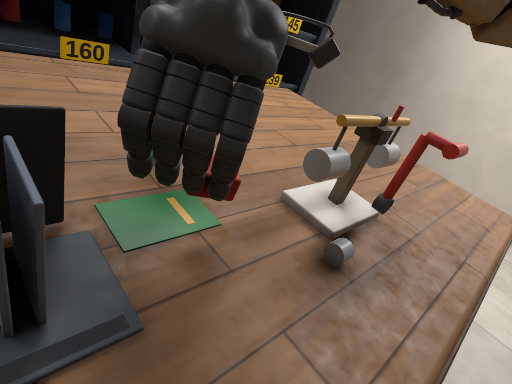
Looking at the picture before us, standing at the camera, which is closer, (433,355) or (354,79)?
(433,355)

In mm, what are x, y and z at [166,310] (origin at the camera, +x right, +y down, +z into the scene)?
(-88, 116, 304)

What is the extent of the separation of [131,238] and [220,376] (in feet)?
0.596

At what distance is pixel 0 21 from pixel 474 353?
9.387 feet

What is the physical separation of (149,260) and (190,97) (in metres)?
0.189

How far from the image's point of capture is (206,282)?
0.348 m

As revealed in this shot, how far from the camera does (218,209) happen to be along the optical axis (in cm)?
47.0

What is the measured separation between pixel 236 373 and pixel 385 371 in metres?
0.165

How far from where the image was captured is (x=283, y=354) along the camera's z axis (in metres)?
0.305

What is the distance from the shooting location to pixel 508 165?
9.415ft

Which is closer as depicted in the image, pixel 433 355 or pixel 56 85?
pixel 433 355

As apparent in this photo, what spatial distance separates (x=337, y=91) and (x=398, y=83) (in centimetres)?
75.5

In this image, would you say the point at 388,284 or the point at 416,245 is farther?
the point at 416,245

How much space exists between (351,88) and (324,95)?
387 millimetres

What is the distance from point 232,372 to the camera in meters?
0.275

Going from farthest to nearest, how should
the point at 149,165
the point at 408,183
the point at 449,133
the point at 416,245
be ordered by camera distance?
the point at 449,133 > the point at 408,183 > the point at 416,245 > the point at 149,165

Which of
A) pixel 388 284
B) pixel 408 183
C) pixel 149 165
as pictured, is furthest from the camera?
pixel 408 183

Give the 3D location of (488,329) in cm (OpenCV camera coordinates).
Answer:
(133.3, 78.8, 177.7)

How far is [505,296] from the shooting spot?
2.137 m

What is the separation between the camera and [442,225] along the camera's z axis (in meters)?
0.697

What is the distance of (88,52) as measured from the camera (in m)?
1.400

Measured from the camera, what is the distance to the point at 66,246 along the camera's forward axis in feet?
1.054

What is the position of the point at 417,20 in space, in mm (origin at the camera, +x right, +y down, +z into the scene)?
(1673, -1777, 3212)
